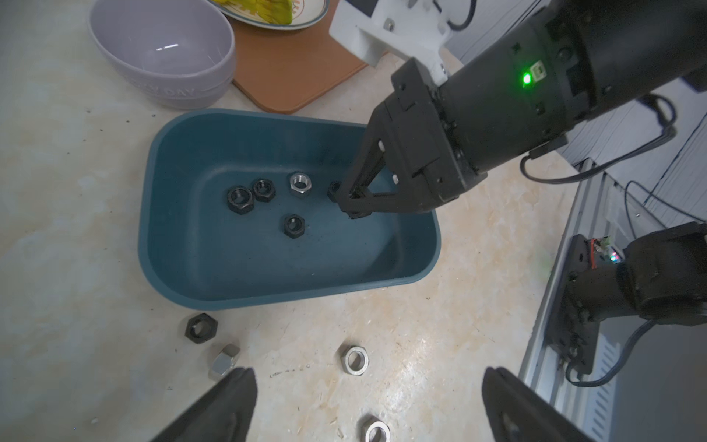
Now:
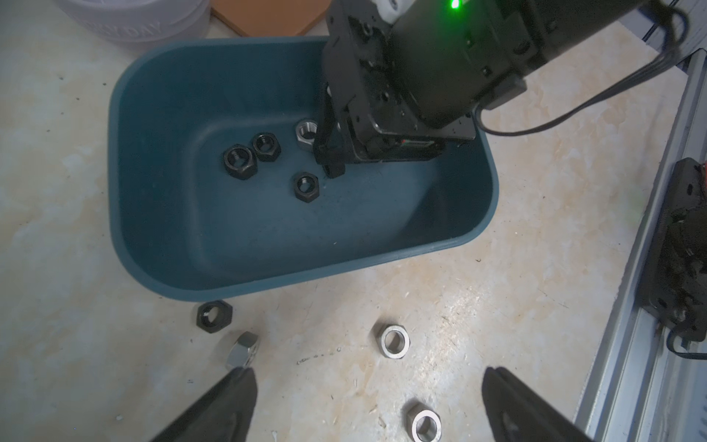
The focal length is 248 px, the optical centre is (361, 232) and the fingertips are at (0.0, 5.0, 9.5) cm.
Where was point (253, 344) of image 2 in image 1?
[235, 356]
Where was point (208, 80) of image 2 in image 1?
[228, 136]
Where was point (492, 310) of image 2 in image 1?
[436, 340]
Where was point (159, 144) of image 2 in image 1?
[178, 179]
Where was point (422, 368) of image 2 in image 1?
[377, 386]
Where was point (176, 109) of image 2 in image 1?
[196, 153]
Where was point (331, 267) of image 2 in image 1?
[310, 291]
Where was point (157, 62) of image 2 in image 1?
[195, 120]
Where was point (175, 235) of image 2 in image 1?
[177, 254]
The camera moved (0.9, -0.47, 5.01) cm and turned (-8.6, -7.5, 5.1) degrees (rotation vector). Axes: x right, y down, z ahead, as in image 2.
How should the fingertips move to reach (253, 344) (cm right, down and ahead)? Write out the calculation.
In image 1: (235, 356)
Lens distortion: small
Corrected for the turn = (235, 356) rotated by (8.6, 7.5, -5.1) degrees = (288, 316)
Shift in x = 288 − 253 = 35 px
Pixels from centre = 288 − 361 = -73 px
Depth = (focal length × move right − pixels from centre × move ahead) ÷ shift = (248 × 0.9 − (-73) × 5.01) ÷ 35 = (223.2 − (-365.73)) ÷ 35 = 588.93 ÷ 35 = 16.8 cm
Right of the camera ≈ -7.3 cm
Down from the camera ≈ 7.1 cm
From the fingertips = (right, down, depth) − fingertips = (-7.3, 7.1, 16.8) − (0.0, 5.0, 9.5) = (-7.3, 2.1, 7.3) cm
Between the fingers? no
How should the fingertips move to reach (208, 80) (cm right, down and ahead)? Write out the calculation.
In image 1: (228, 136)
Lens distortion: small
Corrected for the turn = (228, 136) rotated by (8.6, 7.5, -5.1) degrees = (251, 109)
Shift in x = 251 − 208 = 43 px
Pixels from centre = 251 − 361 = -110 px
Depth = (focal length × move right − pixels from centre × move ahead) ÷ shift = (248 × 0.9 − (-110) × 5.01) ÷ 43 = (223.2 − (-551.1)) ÷ 43 = 774.3 ÷ 43 = 18.0 cm
Right of the camera ≈ -11.1 cm
Down from the camera ≈ -10.4 cm
From the fingertips = (right, down, depth) − fingertips = (-11.1, -10.4, 18.0) − (0.0, 5.0, 9.5) = (-11.1, -15.4, 8.5) cm
Between the fingers? no
